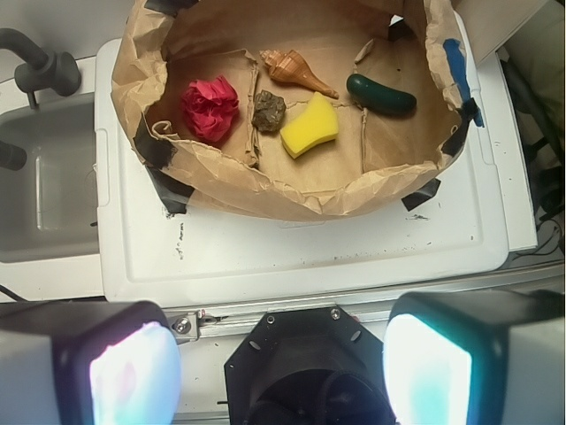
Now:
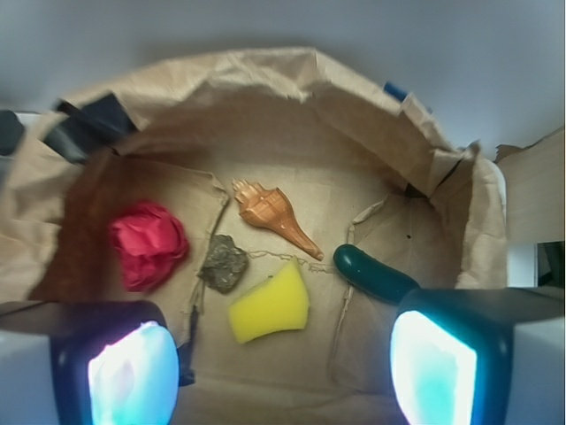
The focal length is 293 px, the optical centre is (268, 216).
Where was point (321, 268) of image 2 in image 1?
[339, 104]
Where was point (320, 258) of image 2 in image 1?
[337, 97]
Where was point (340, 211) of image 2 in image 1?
[344, 62]
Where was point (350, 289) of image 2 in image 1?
[364, 110]
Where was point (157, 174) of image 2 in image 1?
[201, 67]
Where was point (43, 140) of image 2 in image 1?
[147, 6]
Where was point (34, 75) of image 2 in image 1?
[90, 15]
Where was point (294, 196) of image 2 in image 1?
[306, 59]
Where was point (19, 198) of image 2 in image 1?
[136, 48]
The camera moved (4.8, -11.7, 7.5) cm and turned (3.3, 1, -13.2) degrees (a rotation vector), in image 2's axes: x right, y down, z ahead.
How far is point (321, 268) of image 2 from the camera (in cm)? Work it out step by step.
Same point in image 1: (339, 104)
Lens distortion: small
Corrected for the turn = (339, 104) rotated by (-3.3, -1, 13.2) degrees = (354, 141)
Parallax in y = 141 − 268 = -127 px
Pixels from centre = 141 − 216 = -75 px
Depth = (focal length × move down − pixels from centre × move ahead) / parallax = (293 × (-11.7) − (-75) × 7.5) / (-127) = (-3428.1 − (-562.5)) / (-127) = -2865.6 / (-127) = 22.6 cm
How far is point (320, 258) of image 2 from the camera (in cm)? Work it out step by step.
Same point in image 1: (337, 97)
Lens distortion: small
Corrected for the turn = (337, 97) rotated by (-3.3, -1, 13.2) degrees = (353, 134)
Parallax in y = 134 − 258 = -124 px
Pixels from centre = 134 − 216 = -82 px
Depth = (focal length × move down − pixels from centre × move ahead) / parallax = (293 × (-11.7) − (-82) × 7.5) / (-124) = (-3428.1 − (-615)) / (-124) = -2813.1 / (-124) = 22.7 cm
